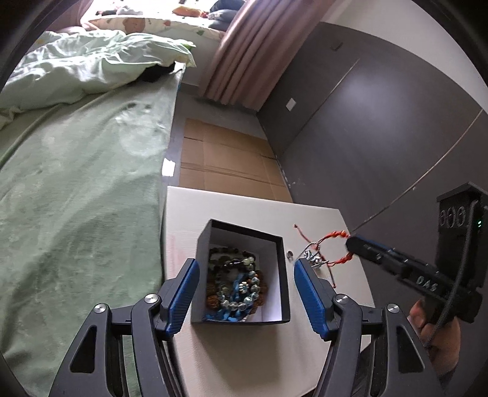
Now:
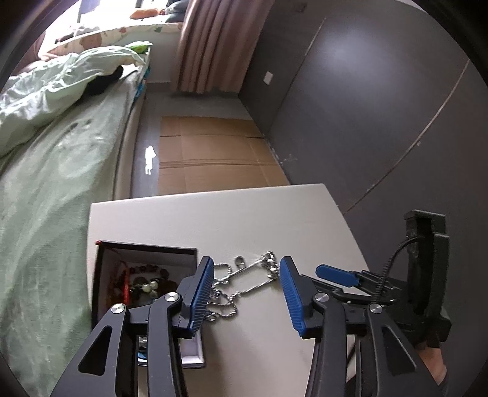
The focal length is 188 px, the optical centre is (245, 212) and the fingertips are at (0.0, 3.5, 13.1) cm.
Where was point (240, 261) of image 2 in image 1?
[290, 254]
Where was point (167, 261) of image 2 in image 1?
[248, 246]
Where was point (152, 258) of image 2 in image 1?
[236, 241]
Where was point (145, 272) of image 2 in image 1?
[228, 253]
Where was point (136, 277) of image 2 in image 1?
[221, 256]
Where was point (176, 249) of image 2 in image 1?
[265, 234]
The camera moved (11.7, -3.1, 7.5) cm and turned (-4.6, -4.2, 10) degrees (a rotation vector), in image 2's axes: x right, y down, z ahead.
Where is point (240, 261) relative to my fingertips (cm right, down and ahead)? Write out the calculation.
Same point in image 1: (290, 254)
Lens distortion: small
Corrected for the turn = (290, 254) rotated by (4.6, 4.2, -10) degrees = (310, 230)
Disparity in x = 310 - 240 = 70 px
Pixels from centre = 310 - 245 = 65 px
Depth = (focal length · move right - pixels from centre · move ahead) / disparity = (188 · 11.7 - 65 · 7.5) / 70 = (2199.6 - 487.5) / 70 = 1712.1 / 70 = 24.5 cm
Right of the camera ≈ -0.7 cm
Down from the camera ≈ 6.5 cm
Offset = (right, down, depth) - fingertips = (-0.7, 6.5, 24.5) - (0.0, 3.5, 13.1) = (-0.7, 3.0, 11.4) cm
If I closed now, would that point be between the fingertips? no
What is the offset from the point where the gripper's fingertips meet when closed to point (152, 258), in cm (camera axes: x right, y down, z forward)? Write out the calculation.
Same point in image 1: (236, 241)
Lens distortion: too large to triangulate
Depth by eye ≈ 18.0 cm
Right of the camera ≈ -10.0 cm
Down from the camera ≈ 4.9 cm
Offset = (right, down, depth) - fingertips = (-10.0, 4.9, 18.0) - (0.0, 3.5, 13.1) = (-10.0, 1.4, 4.9) cm
If I closed now, would that point be between the fingertips? no
